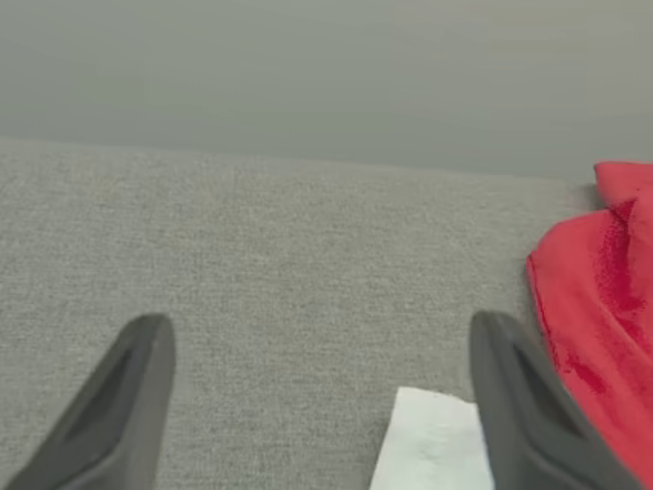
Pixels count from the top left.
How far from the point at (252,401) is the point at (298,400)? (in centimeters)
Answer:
approximately 1.6 cm
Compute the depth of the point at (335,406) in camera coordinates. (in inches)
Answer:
approximately 9.9 in
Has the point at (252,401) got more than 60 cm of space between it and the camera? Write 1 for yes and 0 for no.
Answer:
0
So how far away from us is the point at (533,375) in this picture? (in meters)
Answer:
approximately 0.091 m
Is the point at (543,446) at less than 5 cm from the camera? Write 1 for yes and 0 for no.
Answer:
0
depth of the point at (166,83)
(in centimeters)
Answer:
approximately 63.1 cm
